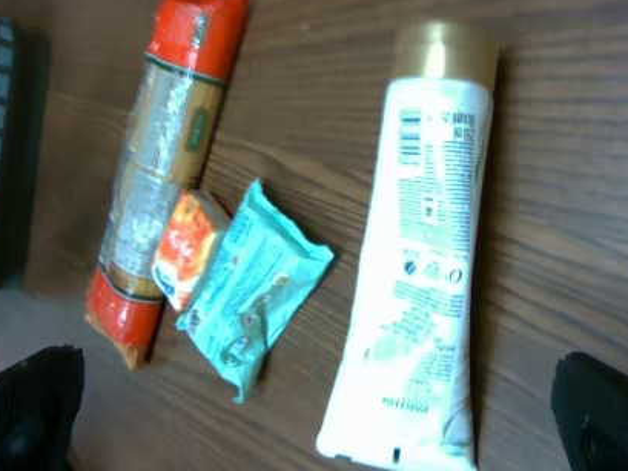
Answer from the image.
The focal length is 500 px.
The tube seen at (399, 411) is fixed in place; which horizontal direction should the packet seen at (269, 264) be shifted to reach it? right
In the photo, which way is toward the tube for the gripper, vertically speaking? down
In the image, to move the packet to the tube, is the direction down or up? down
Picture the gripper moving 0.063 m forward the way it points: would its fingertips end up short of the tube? yes
